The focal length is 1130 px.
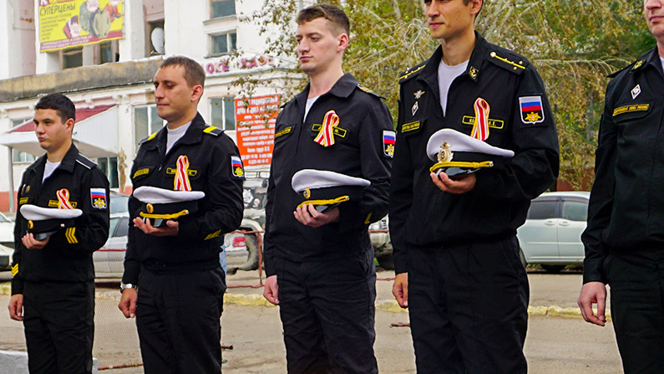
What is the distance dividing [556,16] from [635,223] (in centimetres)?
1619

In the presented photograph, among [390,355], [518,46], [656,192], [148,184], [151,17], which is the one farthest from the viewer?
[151,17]

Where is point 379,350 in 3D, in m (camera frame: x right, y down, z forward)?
(0.46, 1.59, 11.07)

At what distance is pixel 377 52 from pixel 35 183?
12.4 metres

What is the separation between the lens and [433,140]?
13.8 ft

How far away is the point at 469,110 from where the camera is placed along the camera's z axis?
444 centimetres

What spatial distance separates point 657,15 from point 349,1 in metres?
15.5

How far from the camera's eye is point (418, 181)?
4509 millimetres

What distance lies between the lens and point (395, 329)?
516 inches

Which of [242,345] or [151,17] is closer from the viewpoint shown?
[242,345]

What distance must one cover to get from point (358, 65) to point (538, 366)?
916cm

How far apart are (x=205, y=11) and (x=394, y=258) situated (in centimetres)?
3516

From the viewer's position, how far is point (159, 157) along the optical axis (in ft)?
19.3

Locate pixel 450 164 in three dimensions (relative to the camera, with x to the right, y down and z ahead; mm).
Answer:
(426, -80, 4155)

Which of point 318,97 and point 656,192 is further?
point 318,97

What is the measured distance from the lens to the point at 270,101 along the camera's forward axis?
89.0 ft

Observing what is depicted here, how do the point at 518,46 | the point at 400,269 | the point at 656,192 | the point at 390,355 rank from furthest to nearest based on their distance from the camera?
the point at 518,46
the point at 390,355
the point at 400,269
the point at 656,192

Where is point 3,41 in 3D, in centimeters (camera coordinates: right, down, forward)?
(-1293, -574, 4403)

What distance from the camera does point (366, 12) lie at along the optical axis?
18.2 m

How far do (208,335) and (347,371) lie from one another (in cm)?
101

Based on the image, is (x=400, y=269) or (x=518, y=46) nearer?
(x=400, y=269)

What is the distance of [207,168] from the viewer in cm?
571

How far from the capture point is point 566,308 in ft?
49.0
